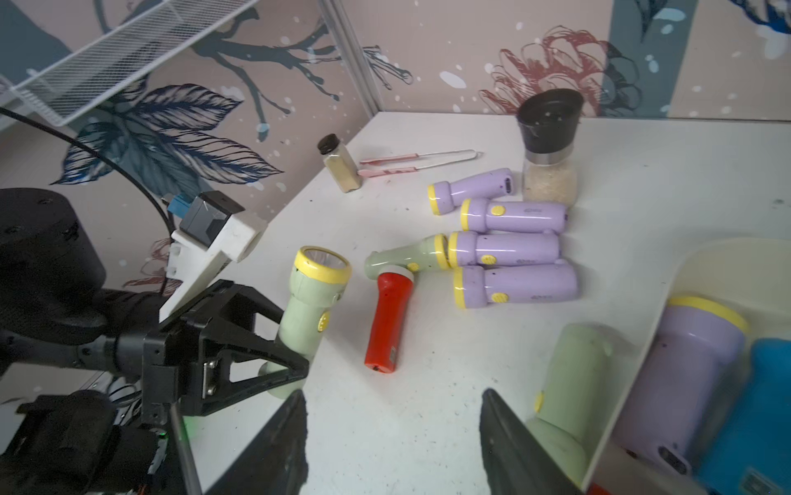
**Question:** After turning the image 90 degrees clockwise, is the pale green flashlight at pixel column 322, row 269 below or above the lilac flashlight at pixel column 490, row 184?
**Answer:** above

**Question:** To guard the lilac flashlight at pixel column 490, row 184 against a sideways collision with the pale green flashlight at pixel column 322, row 269, on which side of the lilac flashlight at pixel column 490, row 184 should a bumper go, left or right?
**Answer:** left

**Question:** If a sensor reports each object's distance from the lens in meters, which reading would be lower, the pale green flashlight at pixel column 322, row 269 or the lilac flashlight at pixel column 490, row 184?
**Answer:** the pale green flashlight

